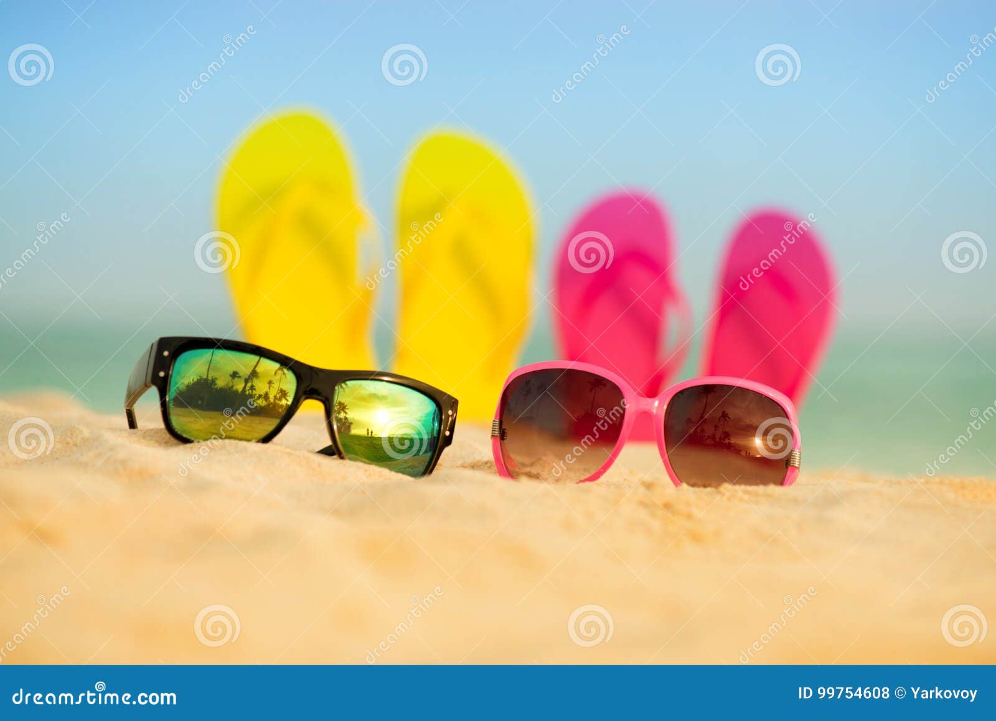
Q1. Distance of the sunglasses lens located at (727, 436) from camera < 1 metre? Yes or no?
A1. yes

Q2. How much is the distance from the pink flip flop located at (620, 294) to the yellow flip flop located at (463, 270)?
A2. 0.108 metres

Q3. For the log: distance between the black sunglasses located at (280, 390) and the sunglasses lens located at (727, 436)?
A3. 0.217 metres

Q4. What's the camera's distance to the pink flip flop located at (620, 294)?
A4. 0.891 metres

Q5. Which of the black sunglasses located at (280, 390) and the yellow flip flop located at (463, 270) is at the front, depth-wise?
A5. the black sunglasses

Q6. please estimate depth for the pink sunglasses located at (607, 412)
A6. 0.656 metres

